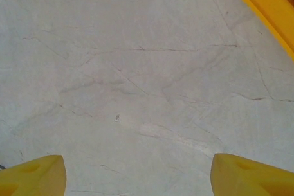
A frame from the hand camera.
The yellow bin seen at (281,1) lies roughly 16 cm from the fingertips.
